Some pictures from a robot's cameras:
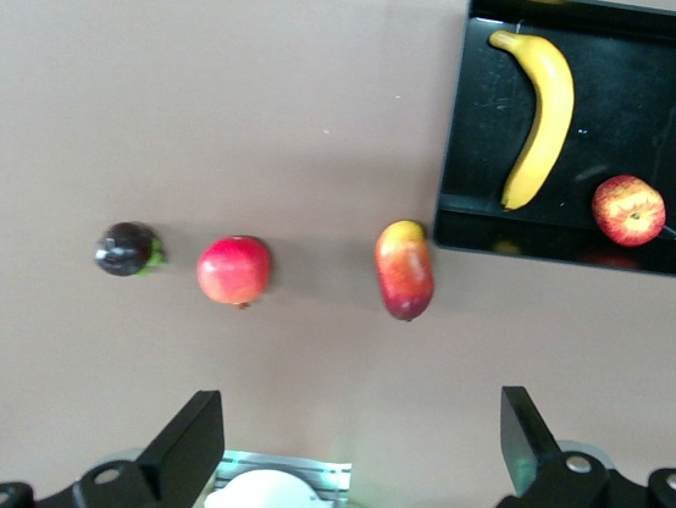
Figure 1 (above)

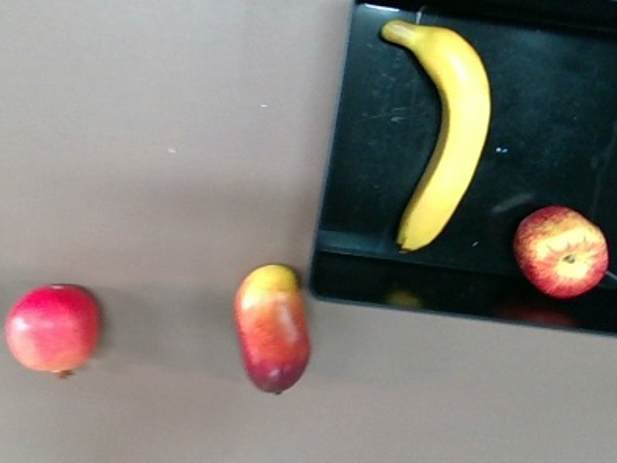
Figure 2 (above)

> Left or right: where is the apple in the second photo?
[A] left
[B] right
B
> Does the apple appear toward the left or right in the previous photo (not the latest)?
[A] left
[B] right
B
